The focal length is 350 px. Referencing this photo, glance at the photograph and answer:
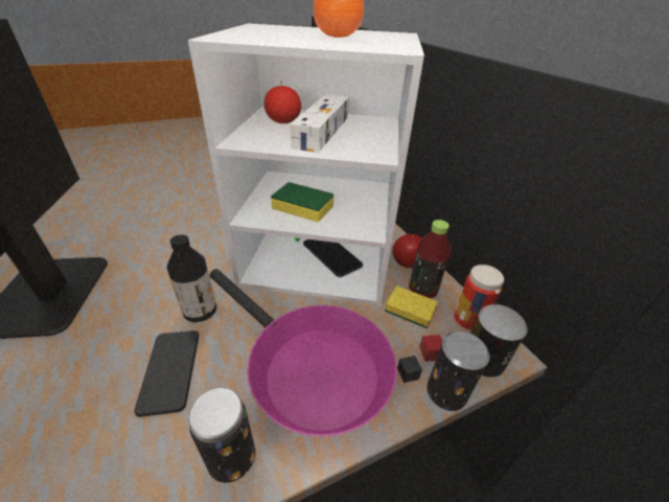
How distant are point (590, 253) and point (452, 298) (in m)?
0.288

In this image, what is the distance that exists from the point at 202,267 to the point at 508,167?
28.61 inches

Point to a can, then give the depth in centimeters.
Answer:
[499, 336], 53.5 centimeters

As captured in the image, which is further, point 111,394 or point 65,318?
point 65,318

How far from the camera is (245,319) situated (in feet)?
2.231

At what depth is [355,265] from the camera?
31.20 inches

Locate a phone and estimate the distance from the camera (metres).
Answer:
(168, 374), 0.572 metres

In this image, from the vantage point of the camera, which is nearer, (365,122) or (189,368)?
(189,368)

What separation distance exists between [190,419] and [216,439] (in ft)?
0.126

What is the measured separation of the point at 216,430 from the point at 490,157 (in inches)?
33.03

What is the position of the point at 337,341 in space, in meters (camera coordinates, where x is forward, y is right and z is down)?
(0.642, 0.005, 0.168)

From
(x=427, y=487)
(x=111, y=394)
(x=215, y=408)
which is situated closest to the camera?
(x=215, y=408)

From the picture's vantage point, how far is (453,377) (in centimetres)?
49.6

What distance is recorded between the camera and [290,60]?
2.241ft

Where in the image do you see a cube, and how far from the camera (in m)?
[409,369], 0.572 m

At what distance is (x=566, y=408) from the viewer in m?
1.509

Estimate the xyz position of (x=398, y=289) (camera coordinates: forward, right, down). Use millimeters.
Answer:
(725, 135, 80)

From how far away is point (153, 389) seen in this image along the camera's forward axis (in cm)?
55.1

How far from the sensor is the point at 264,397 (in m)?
0.535

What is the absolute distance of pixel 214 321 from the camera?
67.3 centimetres
